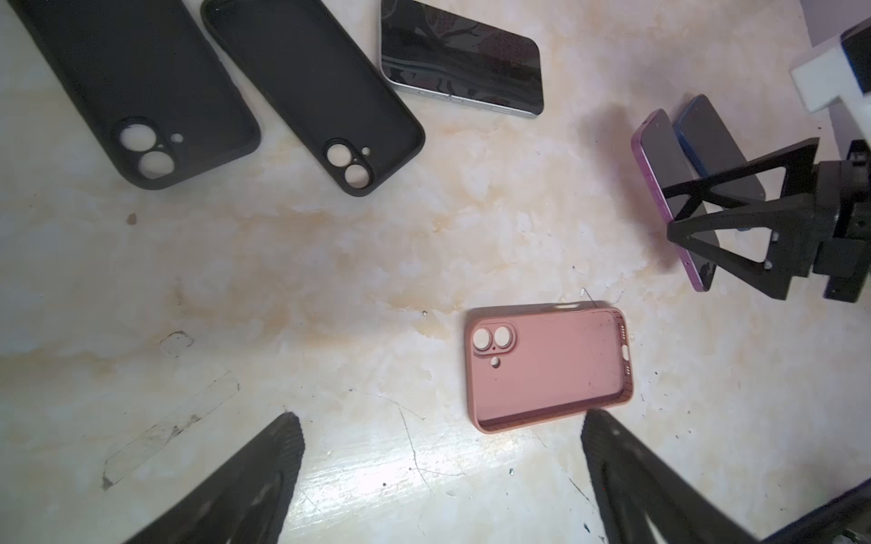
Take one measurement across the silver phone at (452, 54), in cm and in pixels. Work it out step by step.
Real size ≈ 14.4 cm
Endpoints: (379, 39), (541, 73)
Size in the image = √((541 - 379)² + (73 - 39)²) = 166 px
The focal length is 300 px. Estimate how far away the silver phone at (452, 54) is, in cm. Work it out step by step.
Depth = focal length × real size / size in the image = 300 × 14.4 / 166 = 26.0 cm
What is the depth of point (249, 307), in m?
0.181
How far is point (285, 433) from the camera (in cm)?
8.6
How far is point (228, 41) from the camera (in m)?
0.196
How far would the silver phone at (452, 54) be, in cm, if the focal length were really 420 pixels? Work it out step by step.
Depth = focal length × real size / size in the image = 420 × 14.4 / 166 = 36.4 cm
